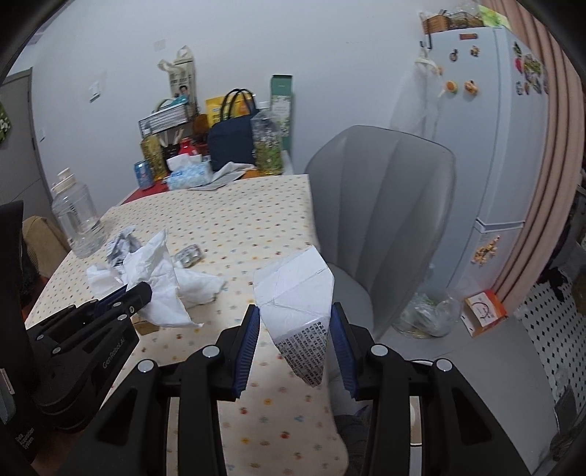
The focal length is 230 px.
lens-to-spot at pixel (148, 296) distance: 6.4 in
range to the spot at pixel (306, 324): 4.6 in
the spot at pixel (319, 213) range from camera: 28.0 in
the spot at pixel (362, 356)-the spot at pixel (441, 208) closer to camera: the spot at pixel (362, 356)
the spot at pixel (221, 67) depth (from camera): 28.9 in
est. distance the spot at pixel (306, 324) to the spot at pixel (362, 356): 1.7 in
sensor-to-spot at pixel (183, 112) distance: 29.2 in
